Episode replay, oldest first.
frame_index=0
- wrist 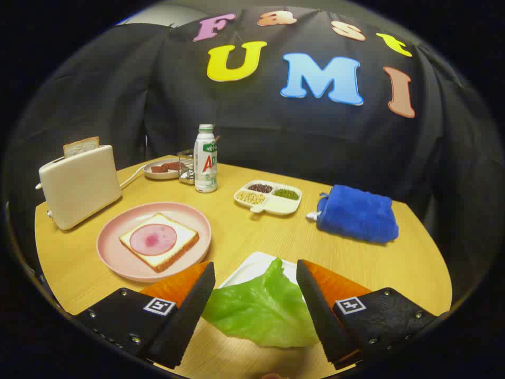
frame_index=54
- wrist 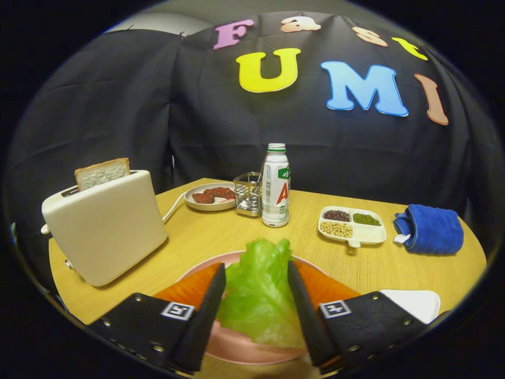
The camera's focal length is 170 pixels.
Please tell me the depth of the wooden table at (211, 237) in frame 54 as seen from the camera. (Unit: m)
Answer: 0.329 meters
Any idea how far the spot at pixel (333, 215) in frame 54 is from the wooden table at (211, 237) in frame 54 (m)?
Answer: 0.282 meters
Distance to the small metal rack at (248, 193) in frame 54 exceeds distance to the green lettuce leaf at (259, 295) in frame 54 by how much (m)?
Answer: 0.291 meters
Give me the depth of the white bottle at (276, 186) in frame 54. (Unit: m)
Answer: 0.329 meters
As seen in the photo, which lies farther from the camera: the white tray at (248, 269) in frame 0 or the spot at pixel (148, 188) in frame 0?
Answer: the spot at pixel (148, 188) in frame 0
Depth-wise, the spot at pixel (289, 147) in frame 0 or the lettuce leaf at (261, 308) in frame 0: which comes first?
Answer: the lettuce leaf at (261, 308) in frame 0
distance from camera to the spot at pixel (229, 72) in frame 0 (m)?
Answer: 0.596 meters
